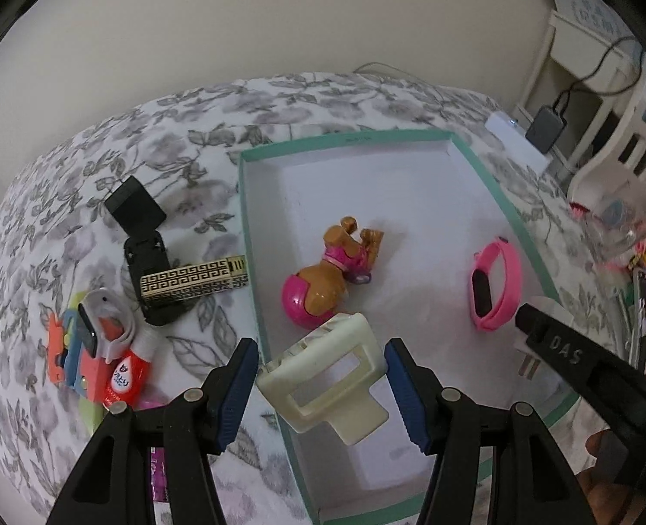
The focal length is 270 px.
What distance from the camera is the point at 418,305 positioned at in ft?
0.599

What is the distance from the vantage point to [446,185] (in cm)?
24.1

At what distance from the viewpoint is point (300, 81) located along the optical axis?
348mm

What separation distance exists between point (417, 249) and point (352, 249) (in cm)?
7.4

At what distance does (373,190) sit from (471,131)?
218 mm

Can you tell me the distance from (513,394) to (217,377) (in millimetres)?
207

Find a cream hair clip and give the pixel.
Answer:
(323, 390)

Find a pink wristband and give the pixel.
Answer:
(495,290)

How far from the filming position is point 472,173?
241mm

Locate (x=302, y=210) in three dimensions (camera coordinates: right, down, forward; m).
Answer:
(-0.017, -0.044, 0.221)

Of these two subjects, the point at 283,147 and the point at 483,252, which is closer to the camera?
the point at 483,252

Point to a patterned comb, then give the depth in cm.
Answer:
(195, 281), 16.2 cm

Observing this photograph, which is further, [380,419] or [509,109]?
[509,109]

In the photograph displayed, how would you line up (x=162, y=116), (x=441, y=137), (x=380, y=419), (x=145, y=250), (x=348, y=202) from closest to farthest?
(x=380, y=419)
(x=145, y=250)
(x=348, y=202)
(x=441, y=137)
(x=162, y=116)

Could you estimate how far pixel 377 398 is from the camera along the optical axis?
0.502 ft

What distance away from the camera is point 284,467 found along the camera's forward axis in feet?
0.433

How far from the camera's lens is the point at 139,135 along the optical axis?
298mm

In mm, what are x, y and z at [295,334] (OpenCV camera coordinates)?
(-18, 48, 172)

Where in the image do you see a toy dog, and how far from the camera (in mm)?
(331,273), 154 mm

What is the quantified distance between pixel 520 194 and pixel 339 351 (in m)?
0.304

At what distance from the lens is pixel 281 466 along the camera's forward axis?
132mm

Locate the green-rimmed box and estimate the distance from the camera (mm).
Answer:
(421, 202), 228 mm
